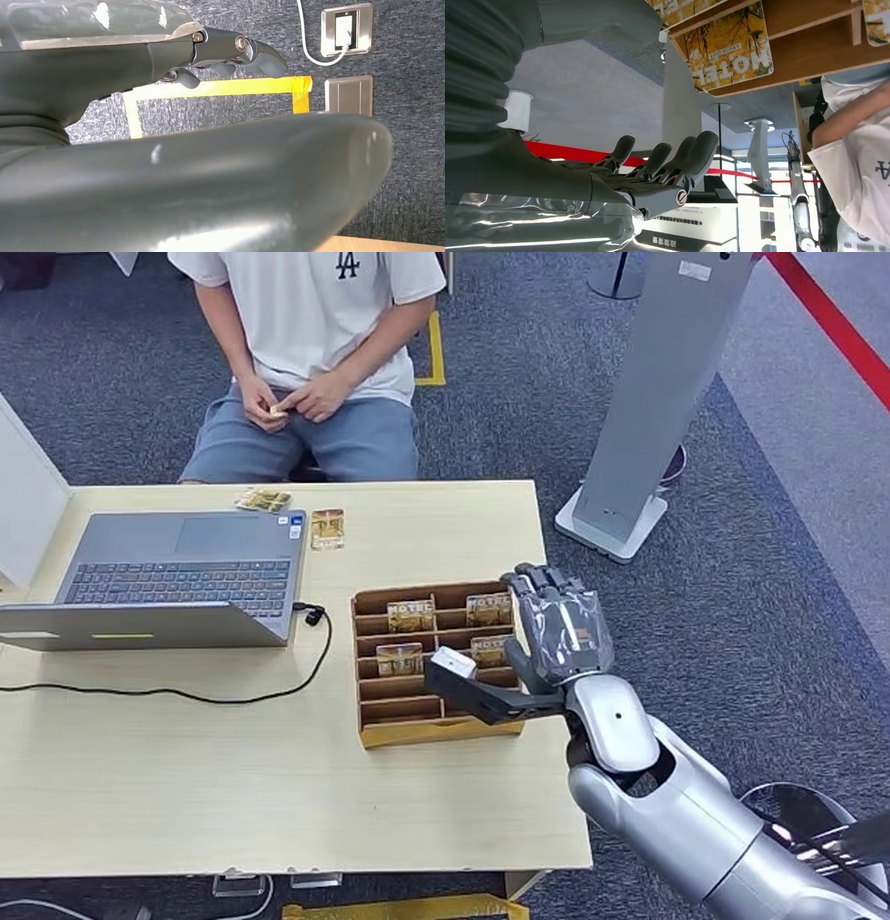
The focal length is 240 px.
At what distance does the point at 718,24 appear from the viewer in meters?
0.14
